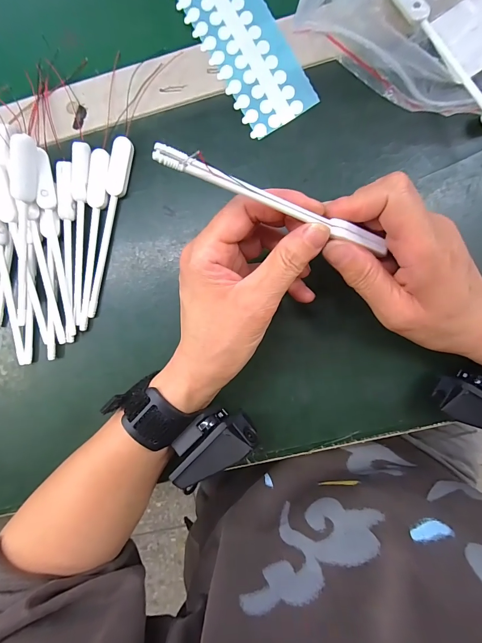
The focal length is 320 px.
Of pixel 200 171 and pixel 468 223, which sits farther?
pixel 468 223

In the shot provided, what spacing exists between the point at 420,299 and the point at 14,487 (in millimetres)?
363

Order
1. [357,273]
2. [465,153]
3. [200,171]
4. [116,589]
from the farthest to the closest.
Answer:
[465,153] → [116,589] → [357,273] → [200,171]

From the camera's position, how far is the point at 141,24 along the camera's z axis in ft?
0.853

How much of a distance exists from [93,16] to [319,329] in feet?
1.023

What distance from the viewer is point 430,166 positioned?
9.86 inches

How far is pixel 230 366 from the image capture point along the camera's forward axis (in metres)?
0.197

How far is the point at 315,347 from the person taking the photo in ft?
0.877

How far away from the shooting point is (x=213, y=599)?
0.203m

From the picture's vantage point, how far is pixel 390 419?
0.265 meters

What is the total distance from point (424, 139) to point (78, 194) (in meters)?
0.278

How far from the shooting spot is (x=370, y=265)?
0.186 m

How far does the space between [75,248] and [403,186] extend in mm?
243

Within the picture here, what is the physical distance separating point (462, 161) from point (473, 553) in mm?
278

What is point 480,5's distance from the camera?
22.2 cm

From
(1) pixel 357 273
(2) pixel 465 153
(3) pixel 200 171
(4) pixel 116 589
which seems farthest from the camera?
(2) pixel 465 153

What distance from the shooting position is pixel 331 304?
262mm

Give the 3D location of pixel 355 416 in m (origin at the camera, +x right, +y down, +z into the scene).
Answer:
(0.095, 0.079, 0.267)

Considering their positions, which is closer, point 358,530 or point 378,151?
point 358,530

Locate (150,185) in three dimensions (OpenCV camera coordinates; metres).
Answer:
(-0.075, -0.113, 0.267)

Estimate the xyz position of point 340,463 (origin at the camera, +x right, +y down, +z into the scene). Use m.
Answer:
(0.100, 0.142, 0.324)

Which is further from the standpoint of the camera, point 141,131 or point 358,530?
point 141,131

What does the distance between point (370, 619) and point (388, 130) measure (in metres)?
0.326
